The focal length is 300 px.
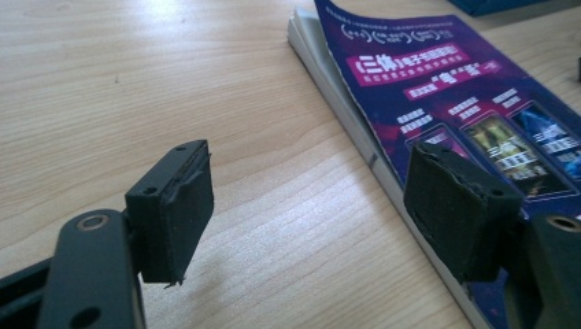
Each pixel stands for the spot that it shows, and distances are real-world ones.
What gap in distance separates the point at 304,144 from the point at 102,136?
11.0 centimetres

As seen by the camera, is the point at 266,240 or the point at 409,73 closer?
the point at 266,240

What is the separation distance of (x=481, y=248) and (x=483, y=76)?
20.8 centimetres

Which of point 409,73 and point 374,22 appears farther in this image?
point 374,22

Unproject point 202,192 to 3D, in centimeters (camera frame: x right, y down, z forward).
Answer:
(-2.8, 0.9, 9.5)

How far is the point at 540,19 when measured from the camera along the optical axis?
33.4cm

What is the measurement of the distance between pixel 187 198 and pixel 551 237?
0.086m

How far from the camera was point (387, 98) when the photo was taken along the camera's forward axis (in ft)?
0.618

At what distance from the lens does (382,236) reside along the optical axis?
0.487ft

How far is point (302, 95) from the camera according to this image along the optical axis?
0.199 meters

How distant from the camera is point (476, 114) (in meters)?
0.200

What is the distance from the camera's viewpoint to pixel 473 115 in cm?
19.9

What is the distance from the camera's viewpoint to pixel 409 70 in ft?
0.714

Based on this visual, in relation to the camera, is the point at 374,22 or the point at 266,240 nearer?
the point at 266,240

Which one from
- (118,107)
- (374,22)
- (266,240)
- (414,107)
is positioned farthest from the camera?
(374,22)

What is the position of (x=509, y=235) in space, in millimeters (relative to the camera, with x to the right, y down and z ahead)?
(54, 17, 72)

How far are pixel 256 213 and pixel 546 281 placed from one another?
11.0 cm

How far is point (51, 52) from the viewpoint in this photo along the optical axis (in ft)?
0.610

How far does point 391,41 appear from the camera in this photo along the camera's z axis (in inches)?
9.28

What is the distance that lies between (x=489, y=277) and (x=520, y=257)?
12 millimetres

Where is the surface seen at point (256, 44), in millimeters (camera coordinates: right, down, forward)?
(-24, -90, 224)

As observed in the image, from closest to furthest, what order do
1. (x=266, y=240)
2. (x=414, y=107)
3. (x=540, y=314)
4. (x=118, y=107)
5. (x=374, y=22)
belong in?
1. (x=540, y=314)
2. (x=266, y=240)
3. (x=118, y=107)
4. (x=414, y=107)
5. (x=374, y=22)

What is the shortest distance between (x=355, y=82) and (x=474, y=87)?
0.104 m
